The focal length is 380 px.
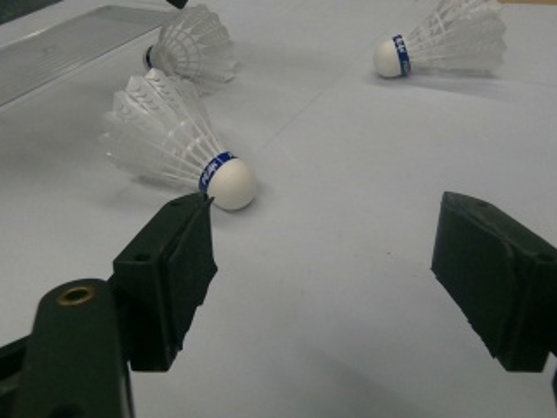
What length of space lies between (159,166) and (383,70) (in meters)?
0.173

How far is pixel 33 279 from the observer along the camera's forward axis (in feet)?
0.603

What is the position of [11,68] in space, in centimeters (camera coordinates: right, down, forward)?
(-27.1, -14.3, 39.3)

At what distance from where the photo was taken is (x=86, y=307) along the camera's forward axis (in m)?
0.063

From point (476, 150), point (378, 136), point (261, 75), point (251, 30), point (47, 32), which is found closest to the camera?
point (476, 150)

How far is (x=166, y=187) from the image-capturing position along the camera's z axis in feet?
0.719

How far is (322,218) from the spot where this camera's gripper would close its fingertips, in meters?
0.073

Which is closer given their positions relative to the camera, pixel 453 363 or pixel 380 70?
pixel 453 363

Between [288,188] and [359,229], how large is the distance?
4.7 centimetres

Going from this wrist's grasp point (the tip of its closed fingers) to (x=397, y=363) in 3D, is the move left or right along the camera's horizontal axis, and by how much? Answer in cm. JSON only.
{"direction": "right", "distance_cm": 2.8}

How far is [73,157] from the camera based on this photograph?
0.842 ft

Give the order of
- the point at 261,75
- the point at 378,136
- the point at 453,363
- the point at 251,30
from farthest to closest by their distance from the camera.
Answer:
the point at 251,30 → the point at 261,75 → the point at 378,136 → the point at 453,363

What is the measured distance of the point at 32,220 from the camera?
216 mm

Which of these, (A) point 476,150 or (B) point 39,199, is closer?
(A) point 476,150

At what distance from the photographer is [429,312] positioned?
0.142 meters

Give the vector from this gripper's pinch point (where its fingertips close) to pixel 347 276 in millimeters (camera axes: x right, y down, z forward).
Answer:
(16, 22, 47)

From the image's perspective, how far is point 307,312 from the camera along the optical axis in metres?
0.149

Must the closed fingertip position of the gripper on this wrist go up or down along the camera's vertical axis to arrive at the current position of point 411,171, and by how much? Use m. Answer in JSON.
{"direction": "up", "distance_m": 0.027}

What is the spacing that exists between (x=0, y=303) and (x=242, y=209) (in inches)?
4.63

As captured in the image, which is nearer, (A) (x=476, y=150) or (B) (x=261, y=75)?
(A) (x=476, y=150)

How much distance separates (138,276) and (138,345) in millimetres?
14

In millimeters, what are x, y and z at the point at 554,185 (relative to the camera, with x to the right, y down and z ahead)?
(135, -12, 179)

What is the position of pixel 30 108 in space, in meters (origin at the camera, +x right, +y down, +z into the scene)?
(-0.206, -0.084, 0.322)

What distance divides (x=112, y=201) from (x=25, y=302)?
0.066 metres

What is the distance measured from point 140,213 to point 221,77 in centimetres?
15.5

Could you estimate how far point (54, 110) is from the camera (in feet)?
1.025

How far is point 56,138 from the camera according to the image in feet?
0.916
